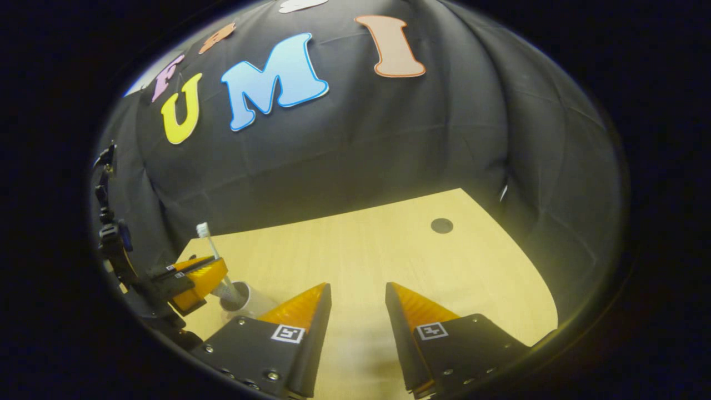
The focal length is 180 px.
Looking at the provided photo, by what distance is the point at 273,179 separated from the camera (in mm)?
532

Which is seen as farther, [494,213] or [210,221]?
[210,221]

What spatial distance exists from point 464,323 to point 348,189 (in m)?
0.502

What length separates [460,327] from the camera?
0.064 meters

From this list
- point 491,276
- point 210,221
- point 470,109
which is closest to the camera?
point 491,276

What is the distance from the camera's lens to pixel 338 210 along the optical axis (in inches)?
22.95

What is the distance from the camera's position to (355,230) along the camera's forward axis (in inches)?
18.63

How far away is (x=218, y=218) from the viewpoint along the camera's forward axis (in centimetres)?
66.2

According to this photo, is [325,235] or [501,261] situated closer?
[501,261]

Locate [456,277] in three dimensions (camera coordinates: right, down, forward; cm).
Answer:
(20.1, 12.9, 28.7)

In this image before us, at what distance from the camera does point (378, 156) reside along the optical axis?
0.473m

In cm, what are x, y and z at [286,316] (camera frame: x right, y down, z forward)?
(-3.9, 6.7, 9.0)

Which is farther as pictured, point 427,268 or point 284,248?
point 284,248

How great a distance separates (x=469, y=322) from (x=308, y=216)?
0.579 m

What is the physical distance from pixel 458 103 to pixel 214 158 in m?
0.823

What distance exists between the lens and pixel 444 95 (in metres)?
0.348

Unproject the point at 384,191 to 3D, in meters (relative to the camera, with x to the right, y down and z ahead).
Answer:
(0.103, -0.088, 0.539)

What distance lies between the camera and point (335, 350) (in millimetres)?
216

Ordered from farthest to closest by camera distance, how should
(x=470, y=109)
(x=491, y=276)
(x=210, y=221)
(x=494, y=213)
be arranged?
(x=210, y=221)
(x=494, y=213)
(x=470, y=109)
(x=491, y=276)

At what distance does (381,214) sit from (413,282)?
0.251 metres

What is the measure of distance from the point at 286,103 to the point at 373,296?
1.850 feet

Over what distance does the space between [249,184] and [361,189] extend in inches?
14.86

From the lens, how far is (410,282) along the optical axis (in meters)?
0.308
